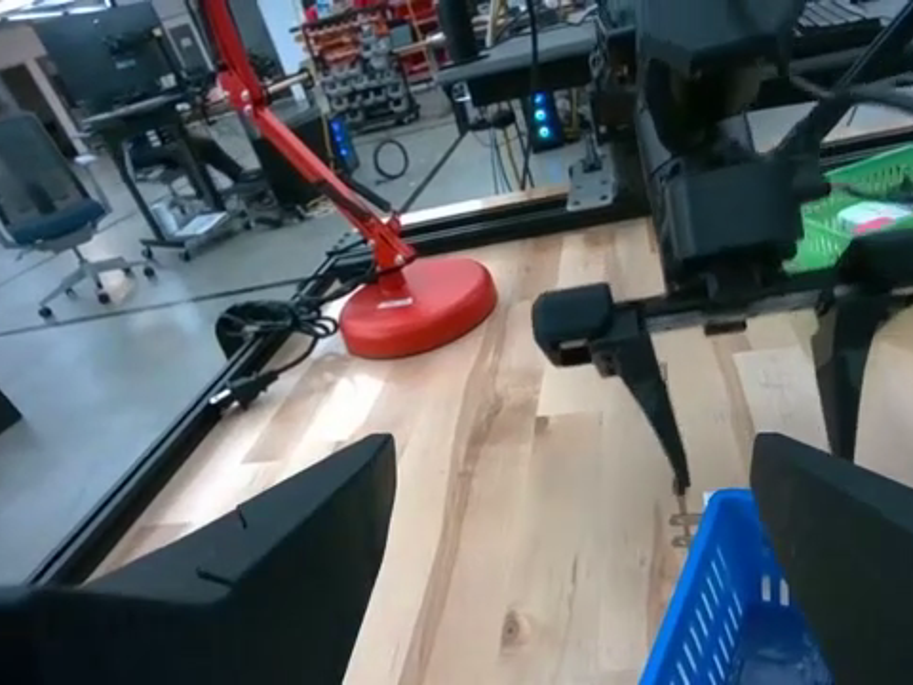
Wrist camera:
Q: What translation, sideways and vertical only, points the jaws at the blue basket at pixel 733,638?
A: 2.8 in to the right and 5.2 in down
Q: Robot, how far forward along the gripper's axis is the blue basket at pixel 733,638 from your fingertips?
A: 3.5 in
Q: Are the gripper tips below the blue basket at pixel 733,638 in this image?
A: no
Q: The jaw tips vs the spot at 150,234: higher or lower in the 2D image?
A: lower
